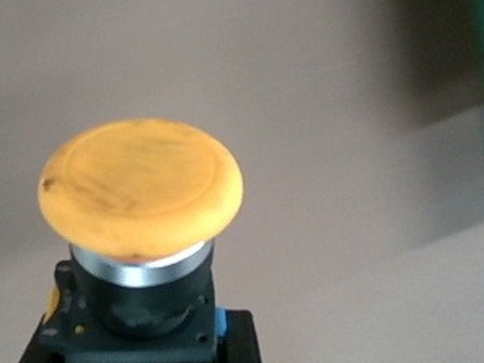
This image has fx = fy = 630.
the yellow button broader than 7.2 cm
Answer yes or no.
No
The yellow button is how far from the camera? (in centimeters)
About 11.5 cm
